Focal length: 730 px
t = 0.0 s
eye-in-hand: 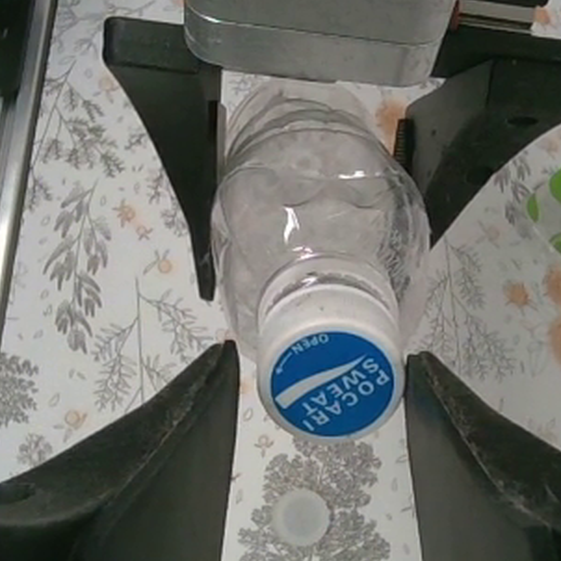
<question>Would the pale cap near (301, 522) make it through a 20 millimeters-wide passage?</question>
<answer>No.</answer>
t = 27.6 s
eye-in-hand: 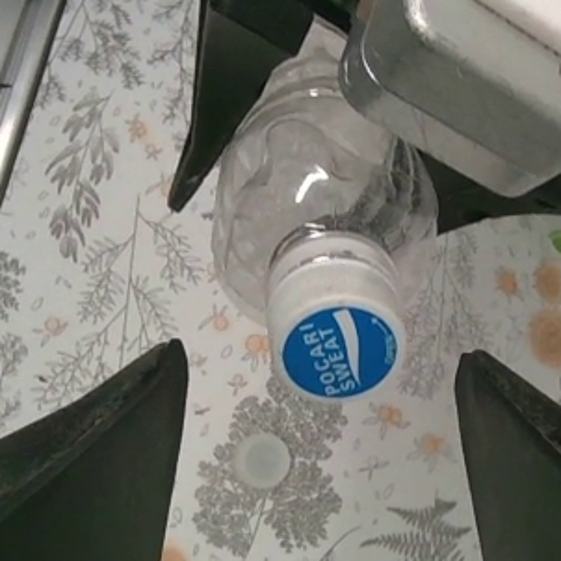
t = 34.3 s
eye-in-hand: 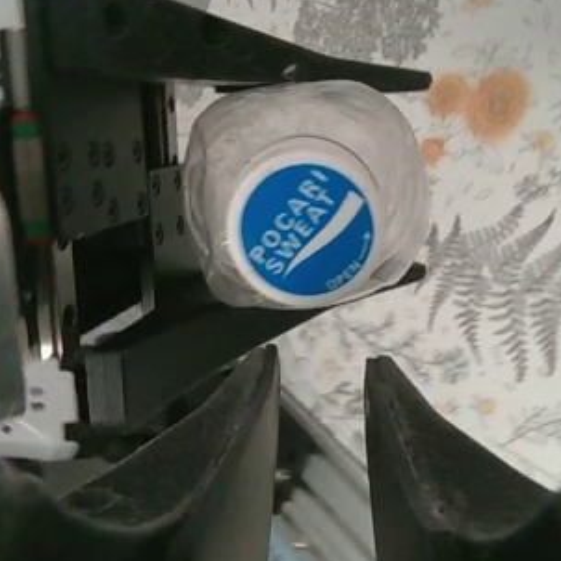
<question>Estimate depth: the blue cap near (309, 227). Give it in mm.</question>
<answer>129 millimeters.</answer>
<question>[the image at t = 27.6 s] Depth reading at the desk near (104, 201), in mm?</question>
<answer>439 millimeters.</answer>
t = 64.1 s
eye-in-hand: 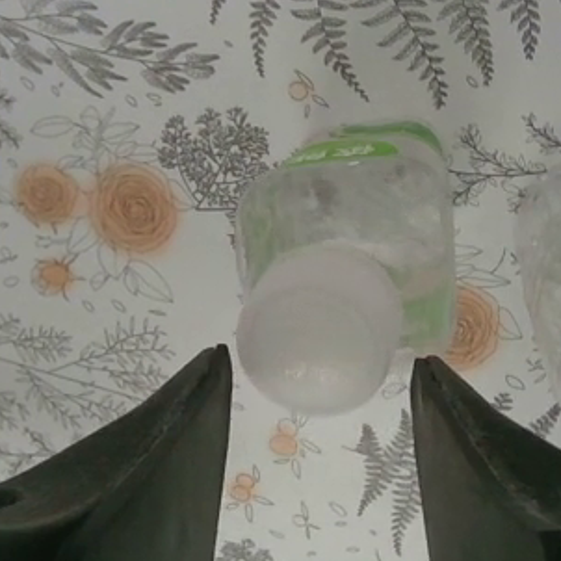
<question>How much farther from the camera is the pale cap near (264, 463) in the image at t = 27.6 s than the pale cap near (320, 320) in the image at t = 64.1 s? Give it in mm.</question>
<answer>292 millimeters.</answer>
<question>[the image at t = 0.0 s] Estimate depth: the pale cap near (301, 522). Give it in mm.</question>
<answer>415 millimeters.</answer>
